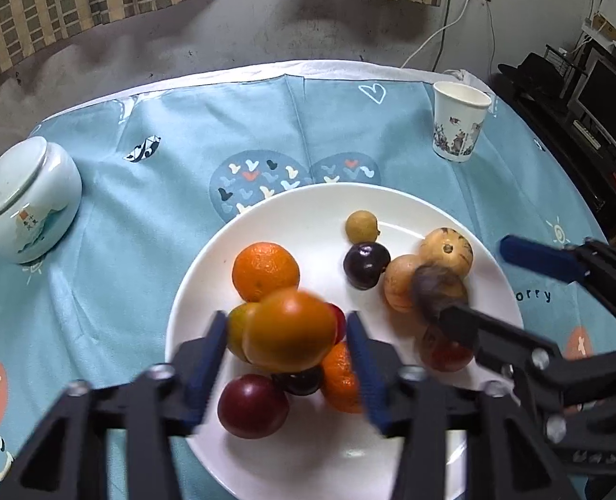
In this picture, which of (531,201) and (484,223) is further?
(531,201)

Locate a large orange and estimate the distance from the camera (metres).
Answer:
(290,331), 0.104 metres

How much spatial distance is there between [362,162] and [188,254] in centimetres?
19.3

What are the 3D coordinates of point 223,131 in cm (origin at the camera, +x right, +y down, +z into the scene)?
(-9.5, -13.6, 30.5)

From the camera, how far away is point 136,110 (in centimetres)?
32.1

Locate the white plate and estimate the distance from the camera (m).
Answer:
[309, 487], 0.135 m

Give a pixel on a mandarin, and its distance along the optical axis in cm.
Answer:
(265,271), 17.9 cm

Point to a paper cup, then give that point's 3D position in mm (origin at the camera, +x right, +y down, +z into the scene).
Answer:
(459,121), at (169, -138, 268)

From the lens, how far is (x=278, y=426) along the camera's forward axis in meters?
0.14

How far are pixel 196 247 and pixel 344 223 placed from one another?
123mm

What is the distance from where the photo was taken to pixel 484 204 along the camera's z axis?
0.28 m

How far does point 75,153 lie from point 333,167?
325 mm

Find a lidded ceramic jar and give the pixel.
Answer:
[24,207]

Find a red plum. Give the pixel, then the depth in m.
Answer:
(252, 405), 0.136 m

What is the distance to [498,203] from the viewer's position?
0.917 ft

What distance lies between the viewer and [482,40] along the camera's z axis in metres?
0.75

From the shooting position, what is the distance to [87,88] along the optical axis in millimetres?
635

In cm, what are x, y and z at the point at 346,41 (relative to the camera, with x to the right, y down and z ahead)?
(13.8, -66.8, 76.0)

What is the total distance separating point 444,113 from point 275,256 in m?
0.25

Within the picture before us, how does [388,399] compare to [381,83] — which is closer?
[388,399]

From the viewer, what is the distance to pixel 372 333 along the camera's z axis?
0.20m

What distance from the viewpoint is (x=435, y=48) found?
0.77 m

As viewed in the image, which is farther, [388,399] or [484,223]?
[484,223]
